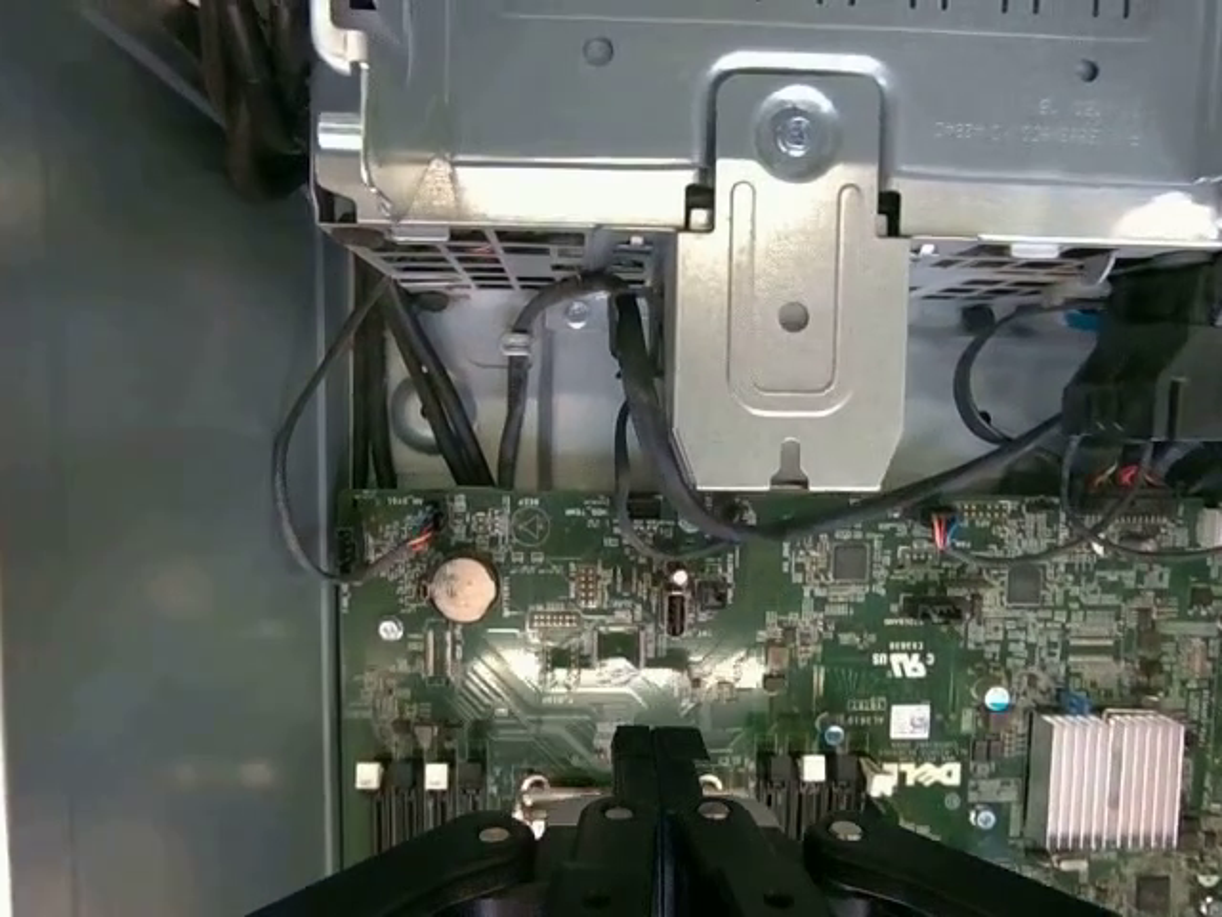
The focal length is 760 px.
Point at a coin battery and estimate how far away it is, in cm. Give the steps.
Location: (461, 587)
Edge pixels: (439, 565), (486, 612)
Apparent span = √((486 − 439)² + (612 − 565)²) = 66 px
Real span ≈ 2.1 cm
Depth = focal length × real span / apparent span = 760 × 2.1 / 66 = 24.2 cm
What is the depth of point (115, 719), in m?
0.124
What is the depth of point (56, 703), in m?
0.108
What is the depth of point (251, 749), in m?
0.184
